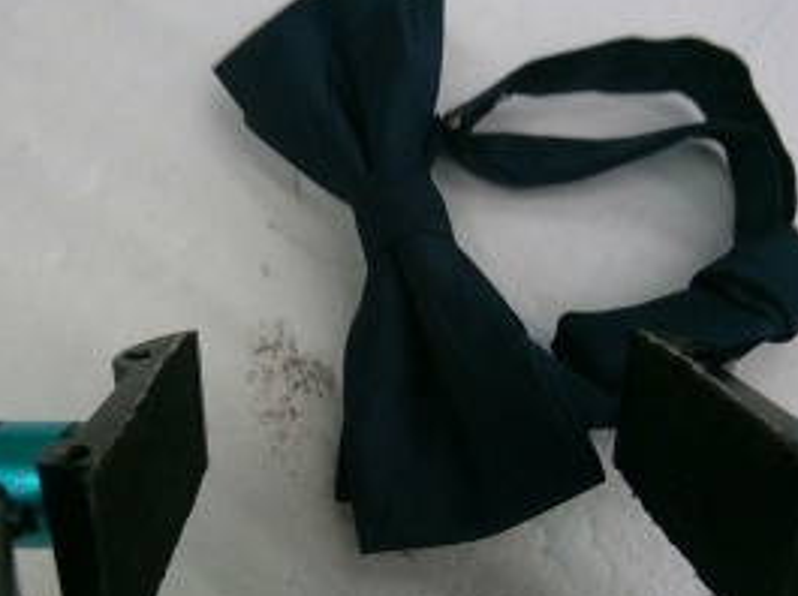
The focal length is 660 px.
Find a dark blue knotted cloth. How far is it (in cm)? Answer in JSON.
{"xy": [474, 407], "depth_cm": 11.0}
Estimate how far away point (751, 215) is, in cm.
12.9
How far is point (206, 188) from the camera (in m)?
0.151
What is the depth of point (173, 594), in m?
0.128
